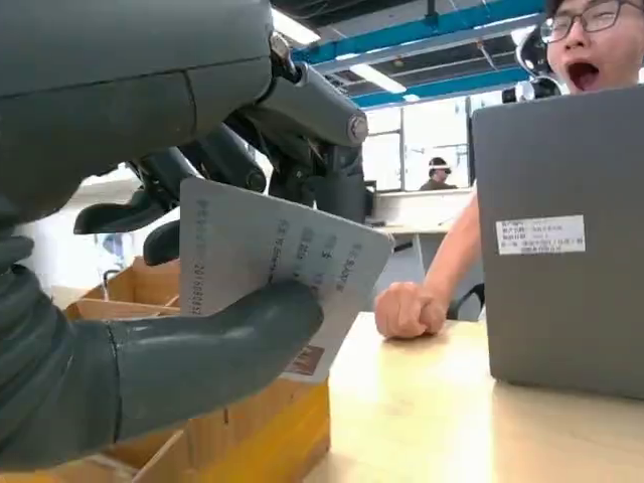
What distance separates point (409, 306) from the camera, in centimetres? 55.5
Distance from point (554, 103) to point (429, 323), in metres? 0.326
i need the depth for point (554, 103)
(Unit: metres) 0.320
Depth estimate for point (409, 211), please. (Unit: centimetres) 289.2
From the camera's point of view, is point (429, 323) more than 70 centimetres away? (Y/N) N.
